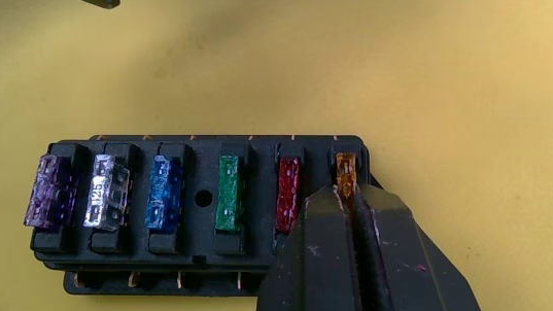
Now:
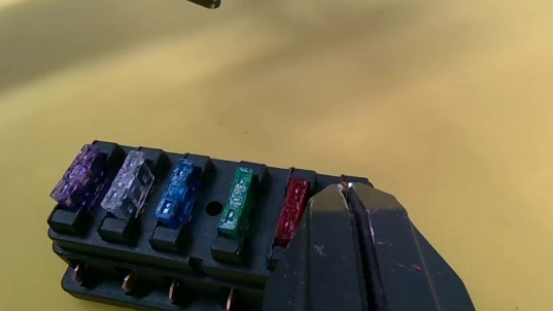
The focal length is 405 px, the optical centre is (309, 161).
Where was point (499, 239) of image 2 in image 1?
[455, 185]
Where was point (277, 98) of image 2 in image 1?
[221, 49]
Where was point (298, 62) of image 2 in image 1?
[238, 1]
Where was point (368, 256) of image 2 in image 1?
on the gripper
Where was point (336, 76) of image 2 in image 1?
[282, 15]
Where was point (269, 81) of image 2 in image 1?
[210, 29]
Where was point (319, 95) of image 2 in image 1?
[266, 41]
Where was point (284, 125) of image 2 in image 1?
[234, 81]
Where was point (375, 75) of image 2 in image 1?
[324, 10]
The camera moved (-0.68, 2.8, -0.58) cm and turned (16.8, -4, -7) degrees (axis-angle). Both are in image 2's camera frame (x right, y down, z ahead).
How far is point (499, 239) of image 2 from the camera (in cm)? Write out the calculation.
In image 1: (455, 185)
Lens distortion: small
Without the rotation = (455, 185) rotated by (-16.8, 4, 7) degrees = (488, 334)
Shift in y = 334 - 239 = 95 px
Pixels from centre = 334 - 161 = 173 px
Depth = (focal length × move down - pixels from centre × move ahead) / shift = (405 × 2.8 - 173 × (-0.58)) / 95 = (1134 - (-100.34)) / 95 = 1234.34 / 95 = 13.0 cm
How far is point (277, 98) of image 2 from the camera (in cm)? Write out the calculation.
In image 1: (221, 49)
Lens distortion: small
Without the rotation = (221, 49) rotated by (-16.8, 4, 7) degrees = (260, 163)
Shift in y = 163 - 98 = 65 px
Pixels from centre = 163 - 161 = 2 px
Depth = (focal length × move down - pixels from centre × move ahead) / shift = (405 × 2.8 - 2 × (-0.58)) / 65 = (1134 - (-1.16)) / 65 = 1135.16 / 65 = 17.5 cm
